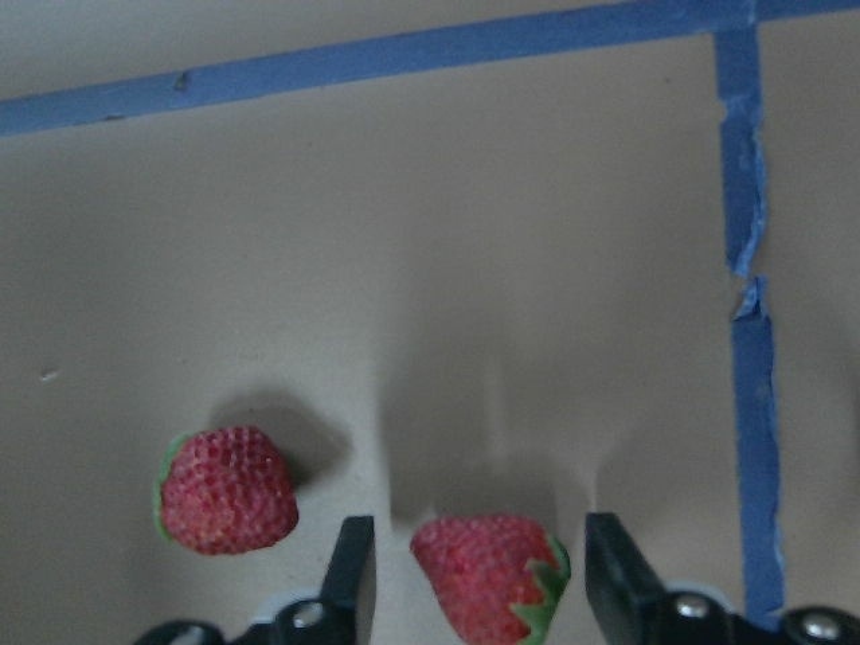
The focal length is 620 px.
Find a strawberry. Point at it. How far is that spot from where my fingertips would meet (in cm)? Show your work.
Where the fingertips would meet: pixel (479, 549), depth ≈ 16.0 cm
Strawberry: pixel (225, 500), depth ≈ 14.8 cm
Ahead = object depth − fingertip depth = 14.8 − 16.0 = -1.2 cm
Right of the fingertips ≈ -6.1 cm
Down from the fingertips ≈ -1.6 cm
Distance = √(ahead² + right² + down²) = √((-1.2)² + (-6.1)² + (-1.6)²) = 6.4 cm
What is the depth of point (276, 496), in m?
0.154
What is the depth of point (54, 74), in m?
0.169
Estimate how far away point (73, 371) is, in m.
0.177
